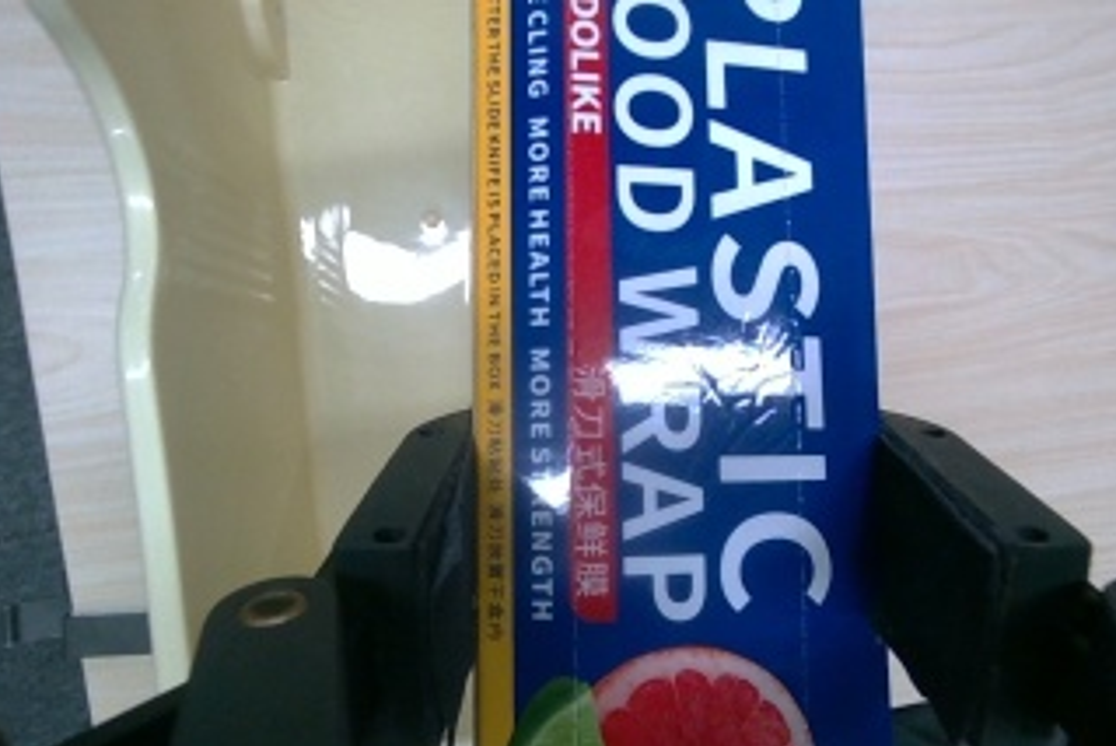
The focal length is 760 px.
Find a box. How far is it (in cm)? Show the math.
Pixel: (683, 656)
Opposite edges: (478, 421), (877, 418)
Size in the image = sqrt((877 - 478)**2 + (421 - 418)**2) = 399 px
Actual size ~ 5.0 cm
Depth = focal length * actual size / size in the image = 760 * 5.0 / 399 = 9.5 cm
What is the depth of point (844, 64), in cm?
10.5
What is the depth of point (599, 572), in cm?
8.9
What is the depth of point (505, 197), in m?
0.093
